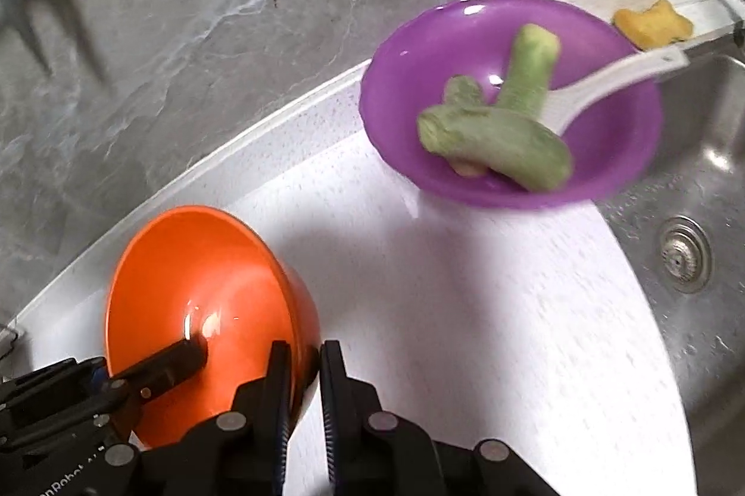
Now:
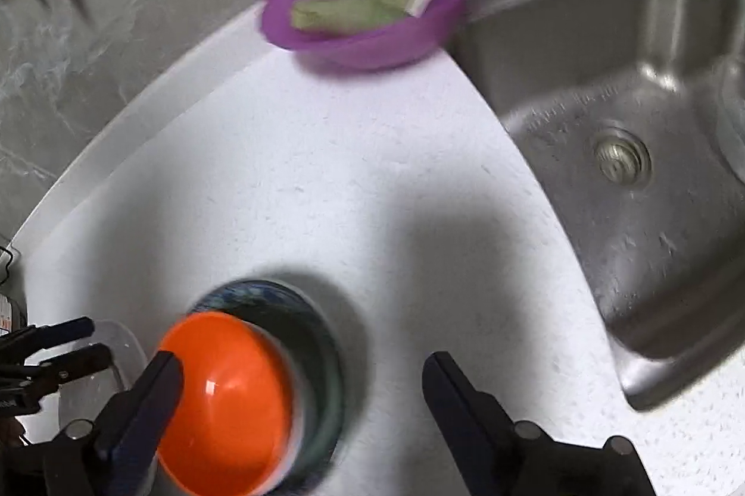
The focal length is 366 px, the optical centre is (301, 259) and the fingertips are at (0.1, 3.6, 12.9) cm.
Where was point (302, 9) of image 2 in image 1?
[440, 123]
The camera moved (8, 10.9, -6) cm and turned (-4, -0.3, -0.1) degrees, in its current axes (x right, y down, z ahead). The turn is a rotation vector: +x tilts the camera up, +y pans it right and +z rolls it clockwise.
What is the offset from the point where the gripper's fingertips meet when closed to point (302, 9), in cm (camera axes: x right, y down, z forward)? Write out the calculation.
In image 1: (440, 123)
Lens distortion: too large to triangulate
Estimated depth ≈ 23.5 cm
Right of the camera ≈ 0.0 cm
Down from the camera ≈ -19.4 cm
From the fingertips = (right, down, depth) - fingertips = (0.0, -19.4, 23.5) - (0.1, 3.6, 12.9) = (-0.1, -23.0, 10.6) cm
Is that point where the fingertips would close? no
